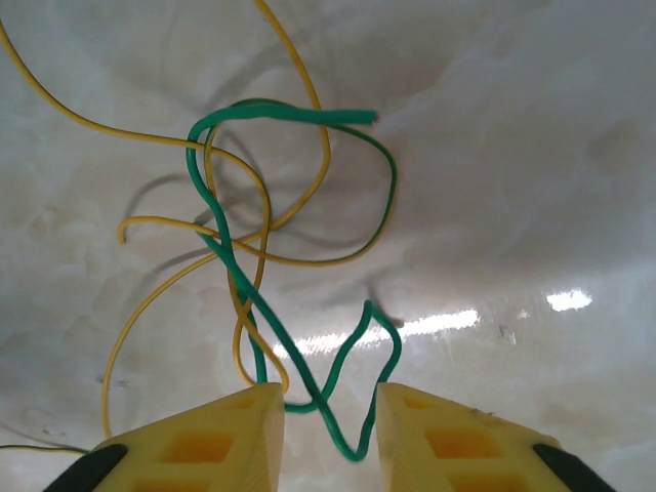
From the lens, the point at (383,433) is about 83 millimetres away.
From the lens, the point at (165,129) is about 123 millimetres away.
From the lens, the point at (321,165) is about 116 millimetres away.
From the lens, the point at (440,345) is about 127 millimetres away.
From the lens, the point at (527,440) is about 64 millimetres away.
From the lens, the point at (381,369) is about 134 millimetres away.
